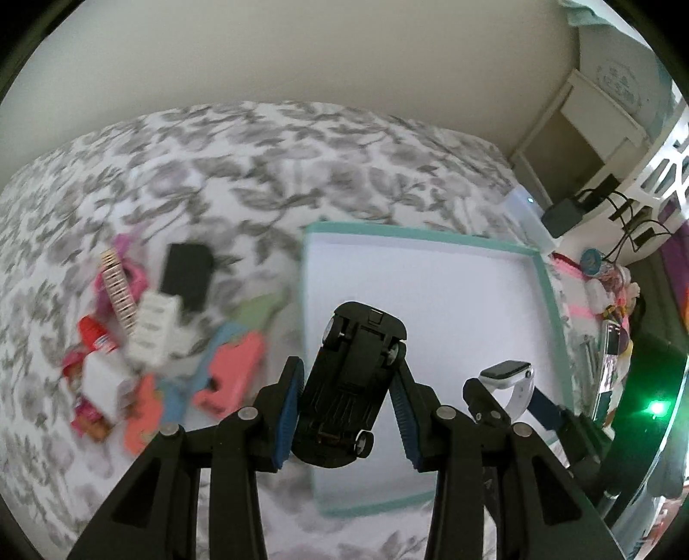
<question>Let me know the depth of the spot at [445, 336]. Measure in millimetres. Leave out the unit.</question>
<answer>227</answer>
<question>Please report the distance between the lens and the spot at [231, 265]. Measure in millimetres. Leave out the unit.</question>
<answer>217</answer>
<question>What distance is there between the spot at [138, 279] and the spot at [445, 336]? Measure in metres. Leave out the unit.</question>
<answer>0.279</answer>
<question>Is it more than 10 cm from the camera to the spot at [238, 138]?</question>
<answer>yes</answer>
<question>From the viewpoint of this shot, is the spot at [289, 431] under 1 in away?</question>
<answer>no</answer>
